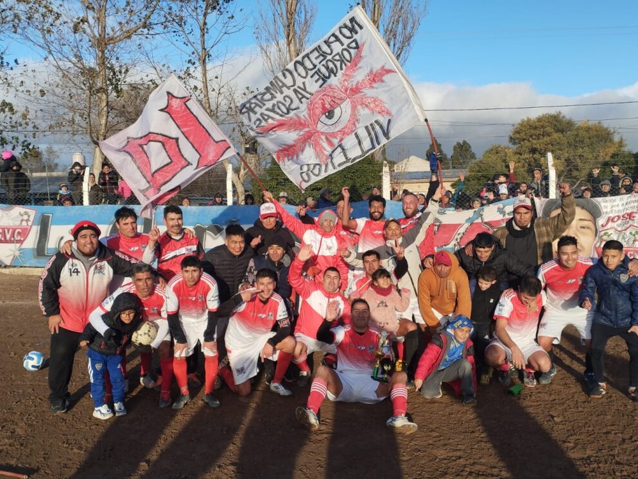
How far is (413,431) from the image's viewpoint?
16.2 feet

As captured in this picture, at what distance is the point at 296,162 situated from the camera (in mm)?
6992

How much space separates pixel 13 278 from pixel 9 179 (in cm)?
280

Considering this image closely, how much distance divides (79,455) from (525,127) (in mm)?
51734

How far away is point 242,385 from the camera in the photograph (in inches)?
235

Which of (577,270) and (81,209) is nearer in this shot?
(577,270)

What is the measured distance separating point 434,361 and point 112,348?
129 inches

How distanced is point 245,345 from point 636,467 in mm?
3802

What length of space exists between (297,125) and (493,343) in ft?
11.7

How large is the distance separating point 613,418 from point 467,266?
2.20 m

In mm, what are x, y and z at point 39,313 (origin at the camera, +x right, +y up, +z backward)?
(-4992, -1317, -9565)

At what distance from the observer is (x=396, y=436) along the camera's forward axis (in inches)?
192

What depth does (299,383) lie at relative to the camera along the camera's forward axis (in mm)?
6268

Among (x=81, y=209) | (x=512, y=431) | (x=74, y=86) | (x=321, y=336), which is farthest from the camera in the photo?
(x=74, y=86)

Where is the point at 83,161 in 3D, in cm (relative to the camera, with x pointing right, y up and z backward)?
(-653, 216, -1500)

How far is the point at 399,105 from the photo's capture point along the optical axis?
6.78 m

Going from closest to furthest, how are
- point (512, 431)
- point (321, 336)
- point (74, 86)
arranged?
point (512, 431) < point (321, 336) < point (74, 86)

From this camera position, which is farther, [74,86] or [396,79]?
[74,86]

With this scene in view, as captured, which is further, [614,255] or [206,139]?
[206,139]

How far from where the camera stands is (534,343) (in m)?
6.25

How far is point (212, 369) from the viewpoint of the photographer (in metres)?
5.79

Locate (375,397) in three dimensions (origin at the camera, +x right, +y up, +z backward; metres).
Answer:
(0.57, -1.61, -5.50)

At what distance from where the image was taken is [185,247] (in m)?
6.59
